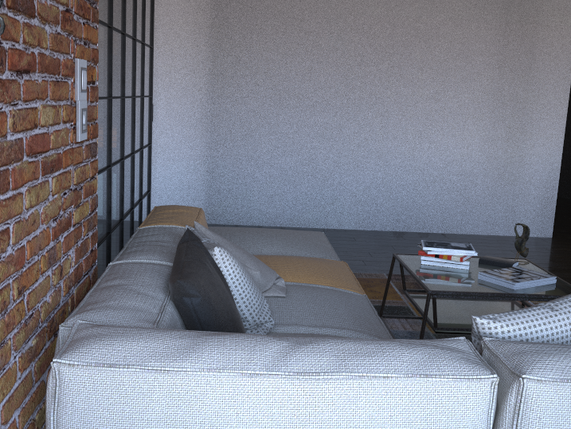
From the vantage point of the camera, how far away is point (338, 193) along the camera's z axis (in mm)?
6790

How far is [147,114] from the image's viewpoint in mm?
5421

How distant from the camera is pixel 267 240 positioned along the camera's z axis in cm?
419

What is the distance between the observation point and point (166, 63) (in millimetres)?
6492

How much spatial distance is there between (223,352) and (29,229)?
23.0 inches

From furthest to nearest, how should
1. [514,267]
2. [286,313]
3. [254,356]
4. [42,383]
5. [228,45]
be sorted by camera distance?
[228,45] → [514,267] → [286,313] → [42,383] → [254,356]

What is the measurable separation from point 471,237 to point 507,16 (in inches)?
81.4

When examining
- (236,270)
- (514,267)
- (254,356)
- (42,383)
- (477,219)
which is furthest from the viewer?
(477,219)

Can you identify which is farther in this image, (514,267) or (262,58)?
(262,58)

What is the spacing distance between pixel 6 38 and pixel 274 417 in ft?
3.37

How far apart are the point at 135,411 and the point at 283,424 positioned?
1.09 feet

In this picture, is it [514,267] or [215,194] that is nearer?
[514,267]

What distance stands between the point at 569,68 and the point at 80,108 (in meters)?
5.69

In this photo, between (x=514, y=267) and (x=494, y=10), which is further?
(x=494, y=10)

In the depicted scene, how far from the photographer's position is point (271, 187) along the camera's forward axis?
674cm

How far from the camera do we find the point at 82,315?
6.13 feet

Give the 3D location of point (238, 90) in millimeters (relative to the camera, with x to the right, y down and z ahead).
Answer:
(-439, -1152, 6573)

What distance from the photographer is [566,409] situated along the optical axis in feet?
5.34

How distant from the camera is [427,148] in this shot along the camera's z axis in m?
6.77

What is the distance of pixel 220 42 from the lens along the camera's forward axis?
21.3ft

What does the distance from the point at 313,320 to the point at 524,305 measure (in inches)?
74.2

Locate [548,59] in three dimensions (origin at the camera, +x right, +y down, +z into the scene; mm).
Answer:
(2450, -1445, 6698)

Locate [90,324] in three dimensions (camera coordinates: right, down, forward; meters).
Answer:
(-0.49, 0.28, 1.76)
